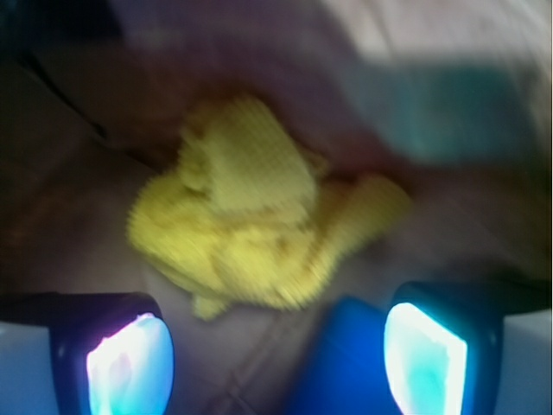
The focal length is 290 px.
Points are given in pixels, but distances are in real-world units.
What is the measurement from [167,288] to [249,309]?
3.0 cm

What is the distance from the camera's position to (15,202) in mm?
86

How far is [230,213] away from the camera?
72 millimetres

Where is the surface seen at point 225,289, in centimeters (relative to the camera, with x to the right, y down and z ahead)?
(-1.0, 2.0, 7.5)

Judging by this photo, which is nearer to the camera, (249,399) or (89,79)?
(89,79)

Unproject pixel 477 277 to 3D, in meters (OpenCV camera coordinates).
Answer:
(0.079, 0.024, 0.100)

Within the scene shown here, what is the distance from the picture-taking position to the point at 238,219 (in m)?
0.07

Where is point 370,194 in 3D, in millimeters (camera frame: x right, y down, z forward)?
(31, -5, 83)

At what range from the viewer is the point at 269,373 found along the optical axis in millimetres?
96

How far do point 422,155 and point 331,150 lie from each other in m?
0.02

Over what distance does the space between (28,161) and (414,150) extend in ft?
0.36

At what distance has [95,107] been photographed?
0.08 metres

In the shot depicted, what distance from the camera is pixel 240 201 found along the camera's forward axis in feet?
0.23

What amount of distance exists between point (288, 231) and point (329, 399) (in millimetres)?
45

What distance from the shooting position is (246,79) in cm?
6.5

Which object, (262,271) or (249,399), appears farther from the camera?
(249,399)

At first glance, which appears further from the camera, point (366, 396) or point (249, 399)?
point (249, 399)

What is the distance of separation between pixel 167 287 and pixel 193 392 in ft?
0.12

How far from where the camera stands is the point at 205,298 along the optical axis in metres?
0.09

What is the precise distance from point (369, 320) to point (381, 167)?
1.66 inches

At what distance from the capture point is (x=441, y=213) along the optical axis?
89 millimetres
